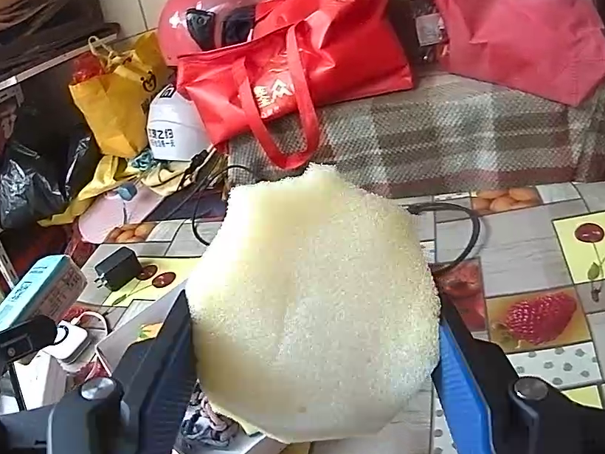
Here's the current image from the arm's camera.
Horizontal move in the image needed to bring the blue pack to the pale yellow foam sponge: right.
toward the pale yellow foam sponge, the camera-relative depth direction for the blue pack: closer
